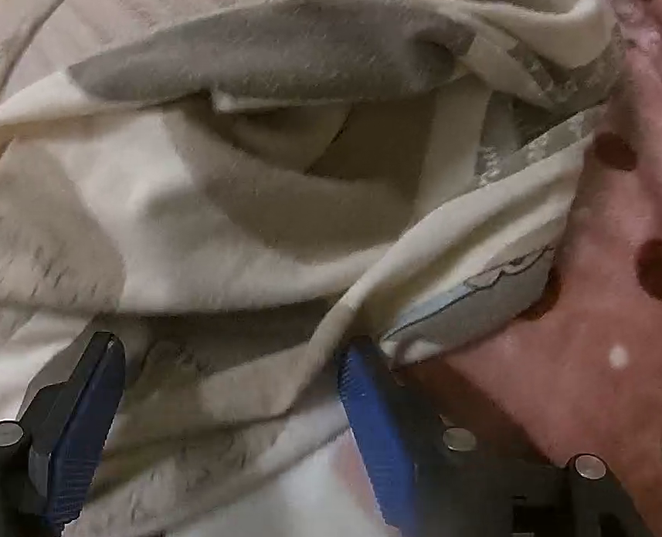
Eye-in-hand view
<question>Work out how much farther the spot at pixel 398,211 lies from the camera than the spot at pixel 123,185 does. Round it.</question>
<answer>1 in more distance.</answer>
<question>Work out how much farther the spot at pixel 487,326 lies from the camera than the spot at pixel 439,464 does. Round it.</question>
<answer>2 in more distance.</answer>
<question>Could you estimate how far the spot at pixel 279,130 is from the camera? Round it.</question>
<answer>Maybe 5 in.</answer>
<question>Tell me the distance between the camera and the spot at pixel 34,285. Round it.</question>
<answer>Around 5 in.</answer>
